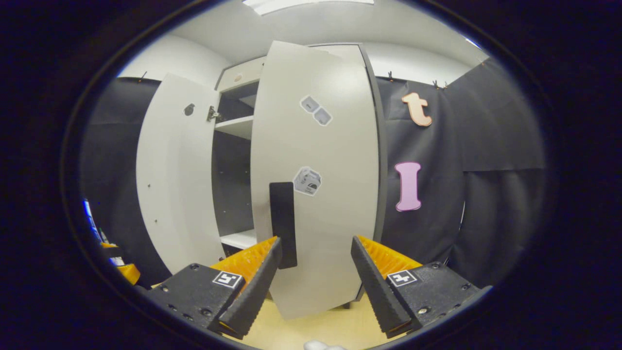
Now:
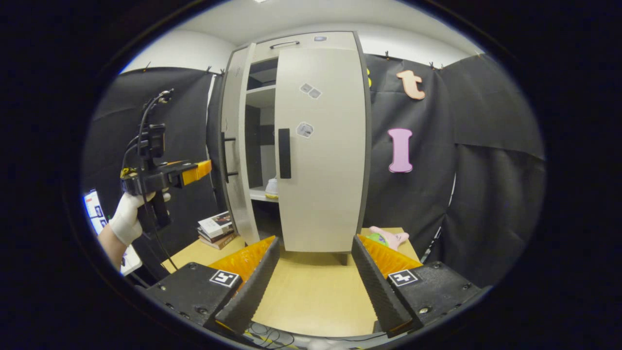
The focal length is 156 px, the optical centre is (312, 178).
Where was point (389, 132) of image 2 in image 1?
[397, 167]
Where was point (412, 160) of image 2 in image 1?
[421, 196]
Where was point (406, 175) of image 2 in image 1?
[414, 211]
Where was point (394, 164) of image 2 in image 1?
[402, 203]
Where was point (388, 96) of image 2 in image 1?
[394, 124]
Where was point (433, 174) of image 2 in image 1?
[442, 207]
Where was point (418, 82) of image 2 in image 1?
[424, 106]
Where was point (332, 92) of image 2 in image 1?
[337, 124]
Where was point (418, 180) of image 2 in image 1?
[426, 214]
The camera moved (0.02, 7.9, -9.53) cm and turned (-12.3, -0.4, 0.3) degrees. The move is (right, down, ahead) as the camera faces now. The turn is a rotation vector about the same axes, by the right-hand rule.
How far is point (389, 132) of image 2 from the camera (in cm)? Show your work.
Match in image 1: (397, 167)
Lens distortion: too large to triangulate
Estimated depth ≈ 85.4 cm
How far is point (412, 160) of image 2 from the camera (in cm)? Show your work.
Match in image 1: (421, 196)
Lens distortion: too large to triangulate
Estimated depth ≈ 84.7 cm
